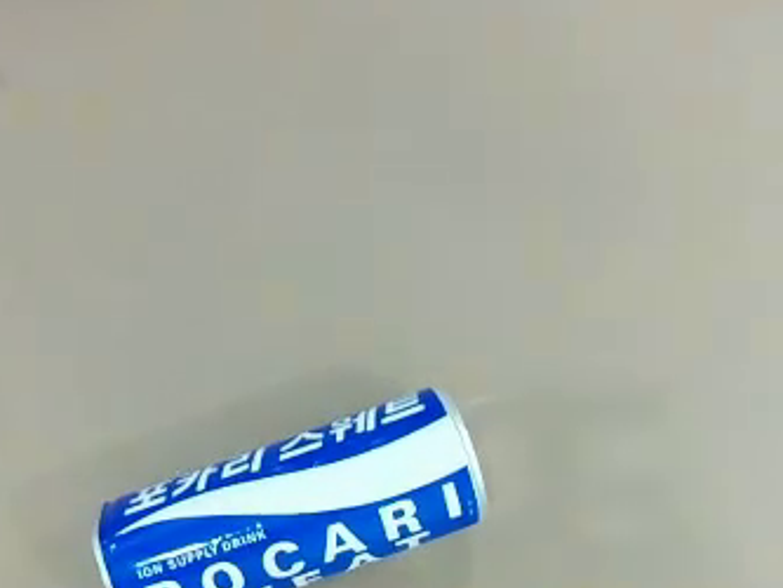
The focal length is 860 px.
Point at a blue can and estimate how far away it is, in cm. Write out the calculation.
Position in the image: (337, 497)
Endpoints: (104, 580), (471, 449)
Apparent span = √((471 − 104)² + (580 − 449)²) = 390 px
Actual span ≈ 12.4 cm
Distance from the camera = focal length × actual span / apparent span = 860 × 12.4 / 390 = 27.3 cm
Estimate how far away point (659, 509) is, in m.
0.31
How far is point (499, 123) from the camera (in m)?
0.32
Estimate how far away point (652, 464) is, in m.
0.31
